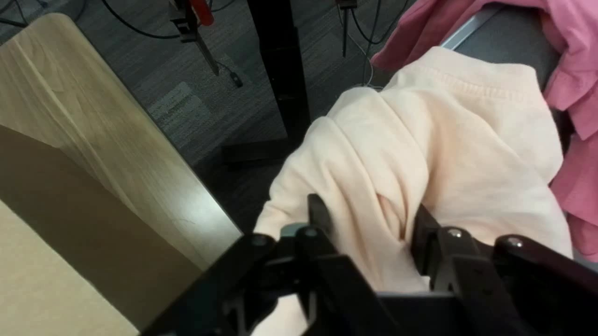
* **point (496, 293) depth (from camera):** 8.8 centimeters.
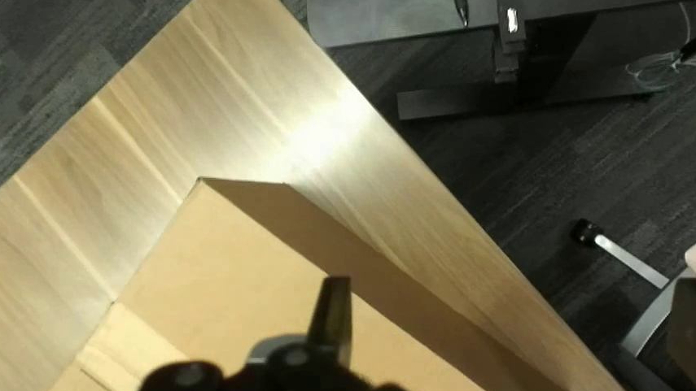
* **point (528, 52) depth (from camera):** 95.2 centimeters.
